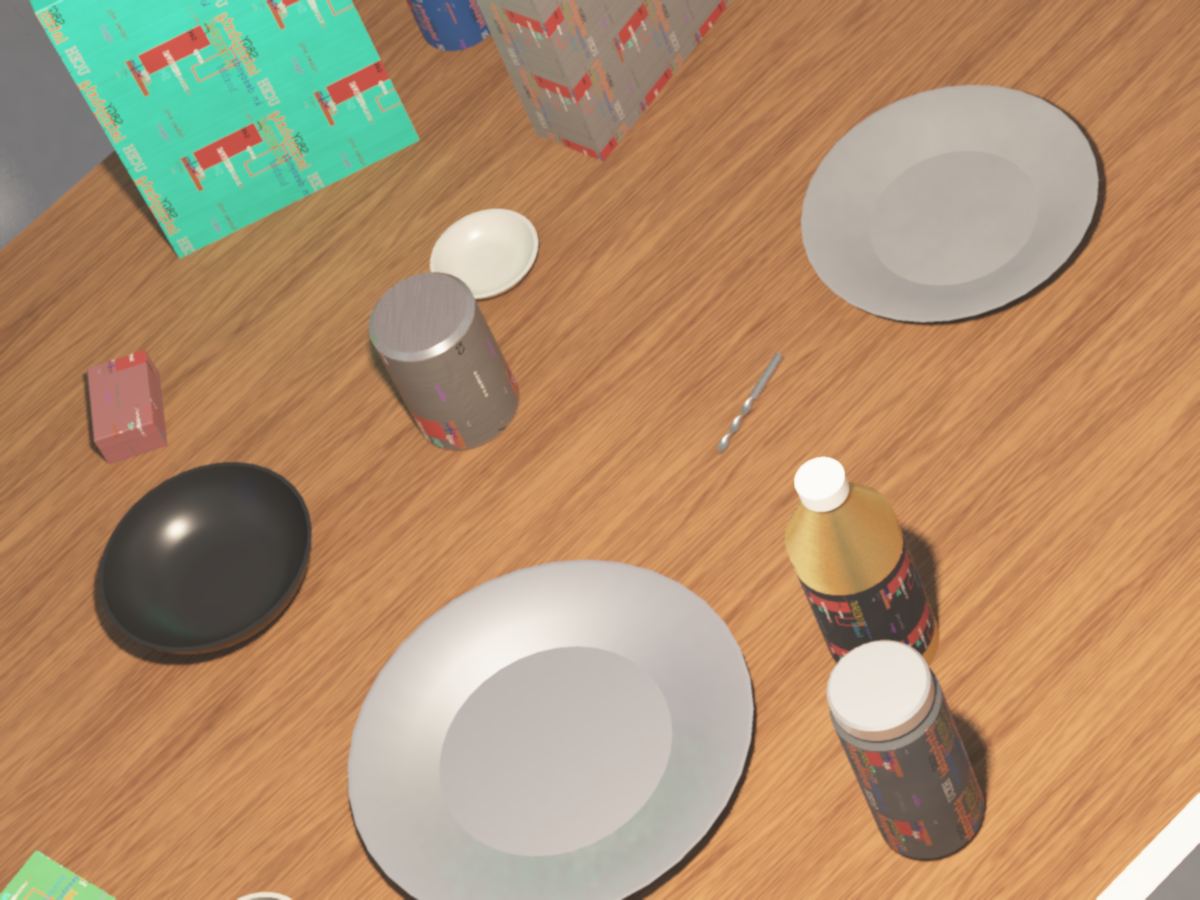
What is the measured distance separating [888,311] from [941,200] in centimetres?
11.0

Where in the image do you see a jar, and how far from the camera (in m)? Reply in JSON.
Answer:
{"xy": [904, 749], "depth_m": 2.123}

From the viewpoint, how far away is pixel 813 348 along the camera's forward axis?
2.479 meters

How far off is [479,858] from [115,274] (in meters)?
0.615

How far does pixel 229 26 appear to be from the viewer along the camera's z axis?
255.0 cm

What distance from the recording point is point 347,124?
265.4cm

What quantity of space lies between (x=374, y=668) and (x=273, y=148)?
1.410 feet

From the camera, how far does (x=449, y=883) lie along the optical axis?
7.527 feet

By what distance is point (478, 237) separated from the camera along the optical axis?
2612 mm

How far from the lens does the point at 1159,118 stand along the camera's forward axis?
8.240 ft

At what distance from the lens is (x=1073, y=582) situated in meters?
2.313

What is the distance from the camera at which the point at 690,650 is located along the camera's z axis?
234.8 centimetres

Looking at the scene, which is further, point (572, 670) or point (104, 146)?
point (104, 146)

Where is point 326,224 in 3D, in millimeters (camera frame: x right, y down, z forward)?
(-198, -163, 2669)

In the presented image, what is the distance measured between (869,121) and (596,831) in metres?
0.562

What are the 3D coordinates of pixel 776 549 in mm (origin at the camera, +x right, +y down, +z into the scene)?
(114, 64, 2391)

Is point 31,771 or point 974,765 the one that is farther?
point 31,771
